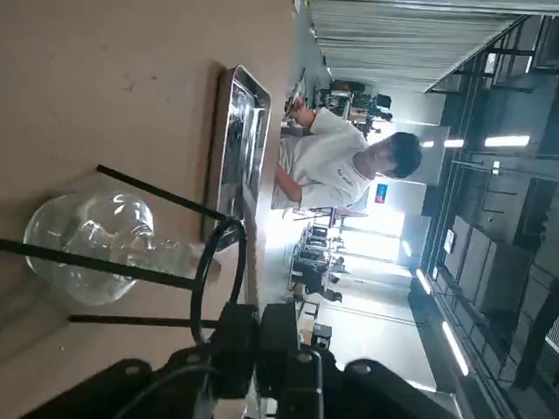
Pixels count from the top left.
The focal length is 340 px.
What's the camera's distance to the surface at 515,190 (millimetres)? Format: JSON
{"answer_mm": 4339}
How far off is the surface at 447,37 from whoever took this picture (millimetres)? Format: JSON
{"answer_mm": 4351}
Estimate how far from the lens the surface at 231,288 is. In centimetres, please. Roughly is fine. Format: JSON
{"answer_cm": 65}
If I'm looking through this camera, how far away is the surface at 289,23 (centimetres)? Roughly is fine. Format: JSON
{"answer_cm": 74}
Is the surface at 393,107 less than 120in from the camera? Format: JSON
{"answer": false}
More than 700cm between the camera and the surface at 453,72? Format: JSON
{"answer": false}
